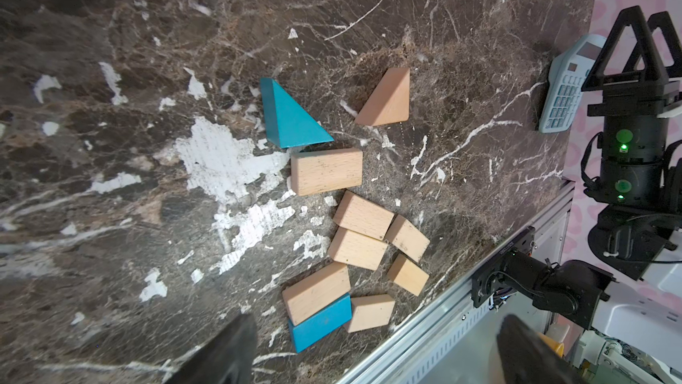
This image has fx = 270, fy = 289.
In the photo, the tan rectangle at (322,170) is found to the left of the gripper.
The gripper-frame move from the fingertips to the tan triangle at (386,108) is 0.8 cm to the right, 3.6 cm up and 15.7 cm forward.
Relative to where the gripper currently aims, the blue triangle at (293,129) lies 5.5 cm to the left and 3.4 cm up.
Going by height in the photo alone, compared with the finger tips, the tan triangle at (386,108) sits higher.
